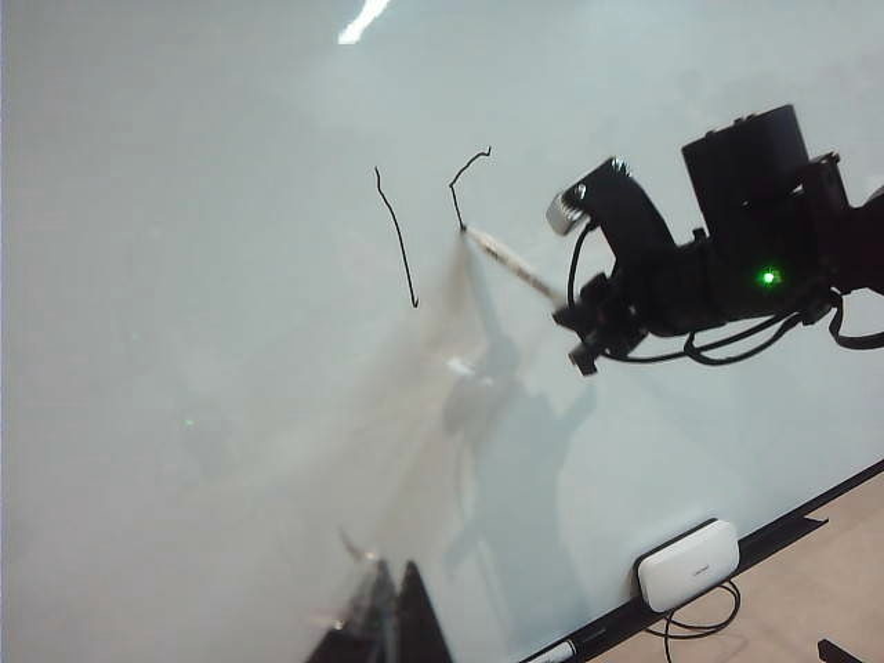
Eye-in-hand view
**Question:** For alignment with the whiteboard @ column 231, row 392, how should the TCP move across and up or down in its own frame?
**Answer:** left: 0.172 m, then down: 0.206 m

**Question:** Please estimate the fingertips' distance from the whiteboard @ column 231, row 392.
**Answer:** 0.442 m

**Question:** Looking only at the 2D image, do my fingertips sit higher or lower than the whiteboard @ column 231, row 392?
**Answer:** lower

